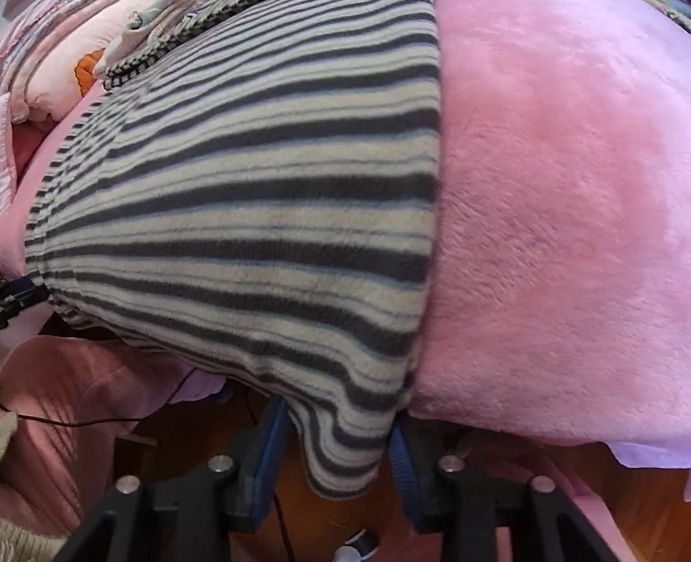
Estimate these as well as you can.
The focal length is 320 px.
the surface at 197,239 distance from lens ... 3.9 inches
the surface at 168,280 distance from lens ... 4.4 inches
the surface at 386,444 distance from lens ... 3.7 inches
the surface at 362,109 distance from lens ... 3.1 inches
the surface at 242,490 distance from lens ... 2.5 inches
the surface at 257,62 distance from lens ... 4.3 inches
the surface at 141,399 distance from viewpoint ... 14.2 inches
